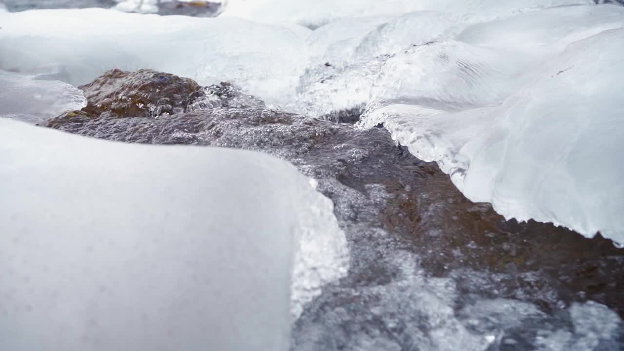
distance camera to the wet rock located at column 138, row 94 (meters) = 1.5
